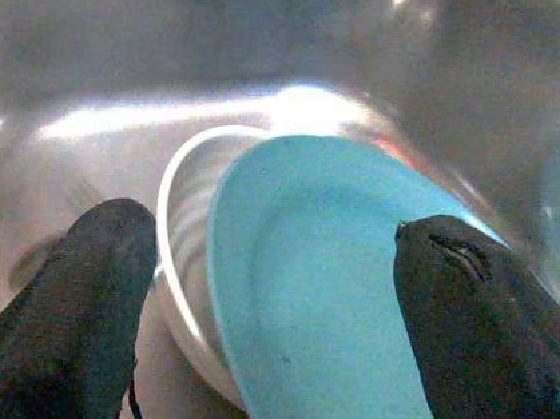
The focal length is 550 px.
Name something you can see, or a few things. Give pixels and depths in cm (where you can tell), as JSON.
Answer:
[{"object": "teal plate", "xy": [334, 307], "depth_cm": 24.4}, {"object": "white bowl", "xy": [187, 252]}]

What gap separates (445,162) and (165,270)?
0.253 meters

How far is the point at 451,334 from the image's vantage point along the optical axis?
0.083 meters

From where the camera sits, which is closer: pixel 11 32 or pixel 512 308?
pixel 512 308

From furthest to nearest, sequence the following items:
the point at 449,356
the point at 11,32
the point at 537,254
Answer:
the point at 537,254, the point at 11,32, the point at 449,356

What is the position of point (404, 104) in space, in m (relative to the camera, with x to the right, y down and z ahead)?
(0.093, -0.079, 0.412)

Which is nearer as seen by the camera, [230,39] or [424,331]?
[424,331]

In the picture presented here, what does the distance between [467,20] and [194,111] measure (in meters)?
0.192

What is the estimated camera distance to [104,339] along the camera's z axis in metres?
0.070

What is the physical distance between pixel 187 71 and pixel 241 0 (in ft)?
0.199

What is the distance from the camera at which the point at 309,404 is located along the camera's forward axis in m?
0.208

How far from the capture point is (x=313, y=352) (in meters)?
0.224

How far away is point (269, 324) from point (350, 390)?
0.141 feet

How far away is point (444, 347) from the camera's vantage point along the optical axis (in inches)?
3.37

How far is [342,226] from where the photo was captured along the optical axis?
0.917 feet

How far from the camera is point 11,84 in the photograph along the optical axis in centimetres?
29.5

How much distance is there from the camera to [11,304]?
0.224 ft

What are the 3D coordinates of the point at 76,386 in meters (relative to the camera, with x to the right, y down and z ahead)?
(-0.024, 0.021, 0.062)
